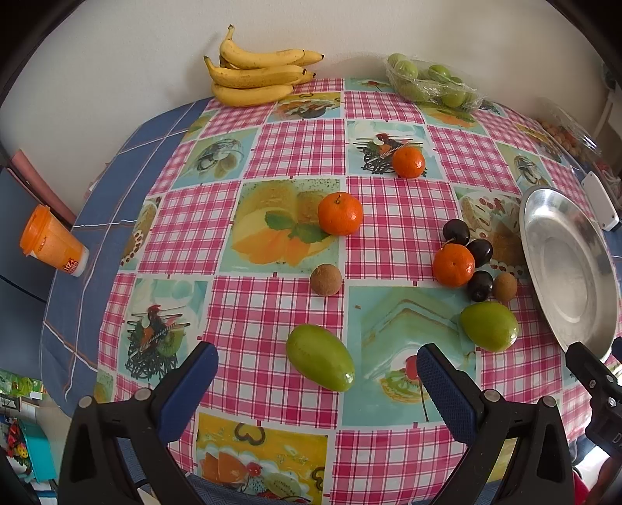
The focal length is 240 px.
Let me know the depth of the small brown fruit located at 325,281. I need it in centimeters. About 18.0 centimeters.
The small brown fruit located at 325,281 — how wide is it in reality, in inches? About 1.0 inches.
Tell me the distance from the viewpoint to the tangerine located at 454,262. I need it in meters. About 0.166 meters.
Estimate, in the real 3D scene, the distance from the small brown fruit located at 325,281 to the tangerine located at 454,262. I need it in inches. About 4.1 inches.
